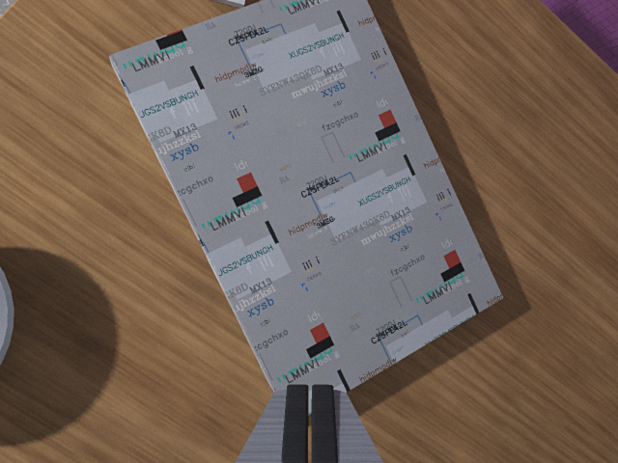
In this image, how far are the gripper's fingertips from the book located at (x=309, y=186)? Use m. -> 0.203
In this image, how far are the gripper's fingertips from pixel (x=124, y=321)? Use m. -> 0.204
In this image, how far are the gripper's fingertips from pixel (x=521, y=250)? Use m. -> 0.293
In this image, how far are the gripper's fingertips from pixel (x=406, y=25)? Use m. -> 0.309
